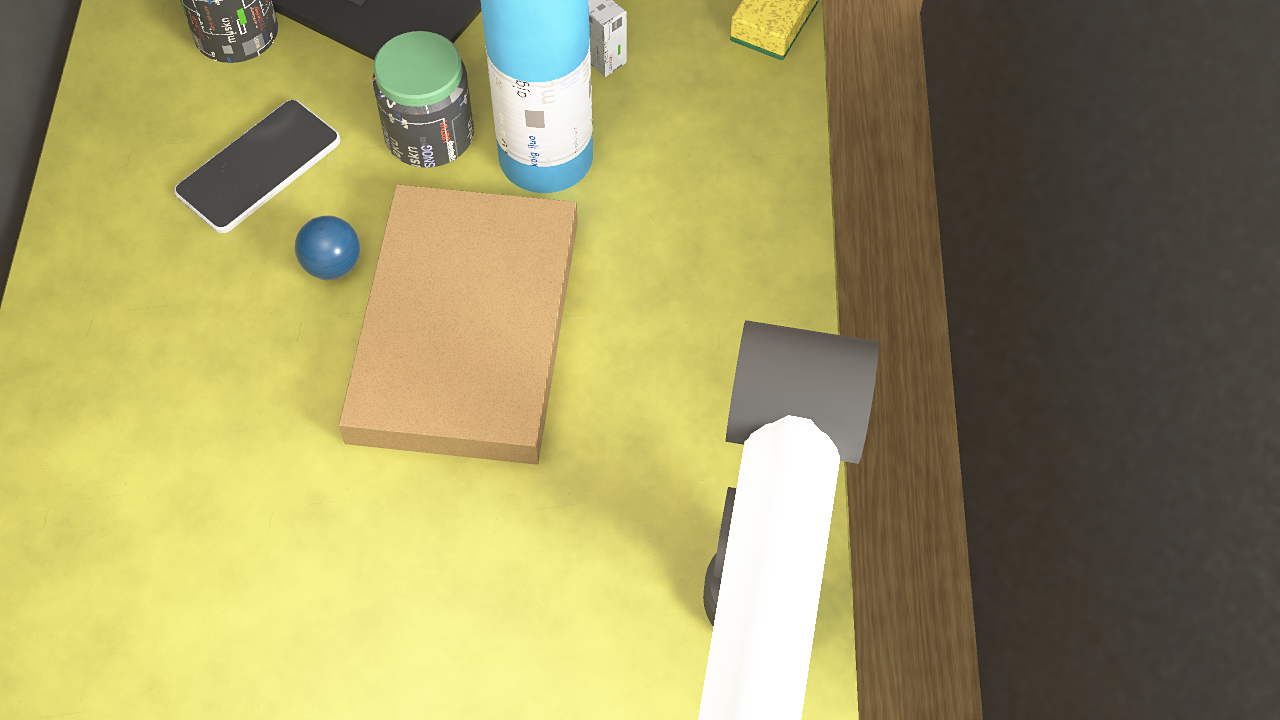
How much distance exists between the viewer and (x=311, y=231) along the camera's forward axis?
4.442 ft

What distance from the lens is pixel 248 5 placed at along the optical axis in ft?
4.792

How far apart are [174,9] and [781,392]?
98.5cm

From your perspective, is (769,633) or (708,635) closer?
(769,633)

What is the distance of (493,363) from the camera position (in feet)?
4.308

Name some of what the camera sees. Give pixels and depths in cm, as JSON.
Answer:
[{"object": "box", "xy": [462, 325], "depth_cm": 133.1}, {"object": "phone", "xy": [257, 166], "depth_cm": 144.6}]

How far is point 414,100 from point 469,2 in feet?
0.701

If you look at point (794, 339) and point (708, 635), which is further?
point (708, 635)

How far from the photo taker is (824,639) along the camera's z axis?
1230mm

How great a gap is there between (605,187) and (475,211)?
0.130 metres

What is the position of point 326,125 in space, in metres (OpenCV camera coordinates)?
(-0.293, -0.219, 1.471)

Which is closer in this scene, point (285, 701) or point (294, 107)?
point (285, 701)

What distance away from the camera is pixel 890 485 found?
2.150 meters

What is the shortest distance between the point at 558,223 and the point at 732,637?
2.183ft

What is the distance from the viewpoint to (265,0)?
4.867ft

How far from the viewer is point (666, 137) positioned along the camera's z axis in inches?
58.15

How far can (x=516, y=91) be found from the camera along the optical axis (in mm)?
1325

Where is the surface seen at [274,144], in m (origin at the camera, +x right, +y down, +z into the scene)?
(-0.338, -0.200, 1.459)
